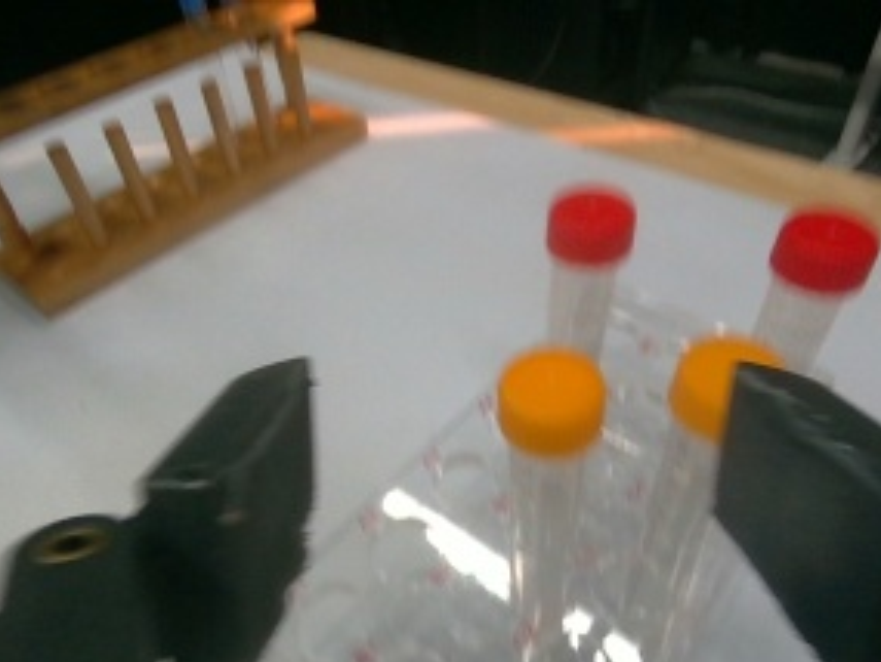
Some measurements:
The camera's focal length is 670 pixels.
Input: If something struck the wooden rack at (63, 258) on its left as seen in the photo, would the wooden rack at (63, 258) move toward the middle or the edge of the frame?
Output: The middle.
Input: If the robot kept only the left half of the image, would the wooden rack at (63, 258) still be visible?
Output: Yes.
